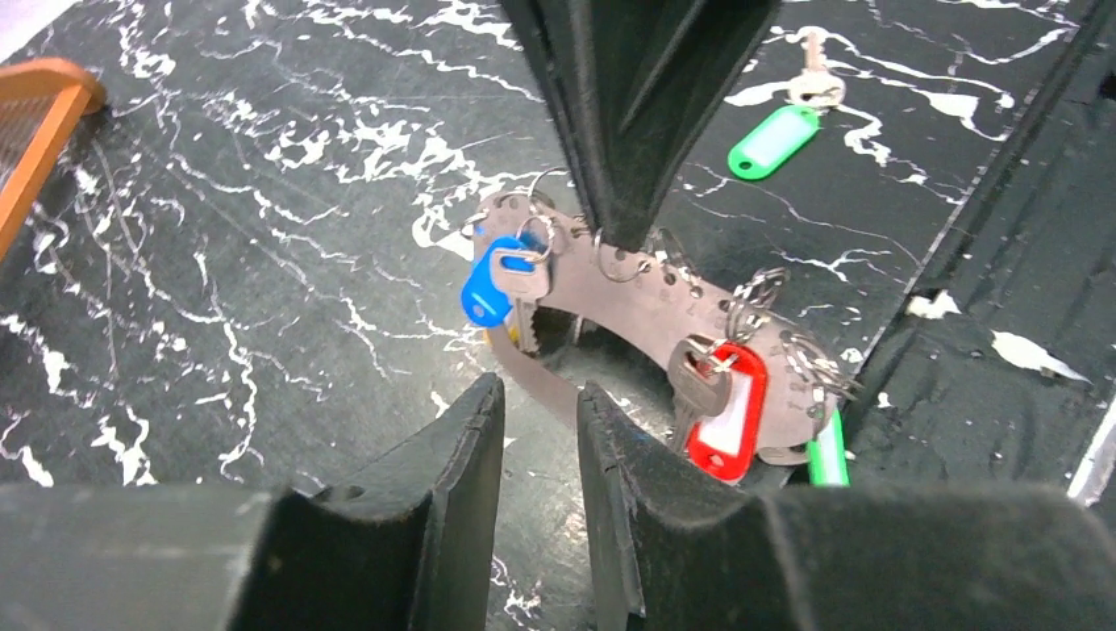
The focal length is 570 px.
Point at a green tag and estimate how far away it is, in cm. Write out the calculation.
Pixel: (777, 138)
Edge pixels: (736, 174), (811, 109)
Span in the image = sqrt((811 - 736)^2 + (174 - 109)^2) = 99 px
Physical span: about 4.9 cm
Distance from the camera = focal length * physical span / span in the image = 570 * 4.9 / 99 = 28.2 cm
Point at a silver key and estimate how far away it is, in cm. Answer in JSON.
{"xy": [703, 388], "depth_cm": 18.0}
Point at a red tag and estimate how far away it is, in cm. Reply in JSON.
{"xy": [723, 437], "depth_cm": 18.5}
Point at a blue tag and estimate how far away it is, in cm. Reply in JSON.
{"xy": [486, 305], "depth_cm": 23.5}
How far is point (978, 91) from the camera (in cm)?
25.6
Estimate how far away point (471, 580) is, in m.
0.093
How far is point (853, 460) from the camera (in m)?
0.205
